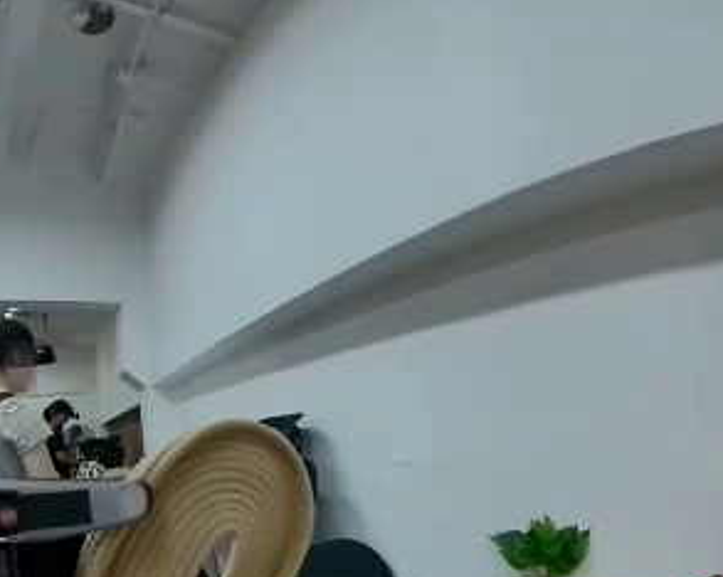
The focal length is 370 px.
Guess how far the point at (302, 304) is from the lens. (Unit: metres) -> The z-distance from the camera to the point at (302, 304) is 1.186 m.
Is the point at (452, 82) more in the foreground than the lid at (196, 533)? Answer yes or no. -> no
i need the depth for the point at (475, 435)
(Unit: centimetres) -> The point at (475, 435) appears at a camera distance of 77.5 cm.
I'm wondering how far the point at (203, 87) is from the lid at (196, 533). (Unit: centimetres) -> From the lid at (196, 533) to the point at (203, 87) it is 263.1 cm.
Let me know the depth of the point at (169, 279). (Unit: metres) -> The point at (169, 279) has a depth from the camera of 2.298 m.
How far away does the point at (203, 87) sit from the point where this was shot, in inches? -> From the lens, the point at (203, 87) is about 88.8 in away.
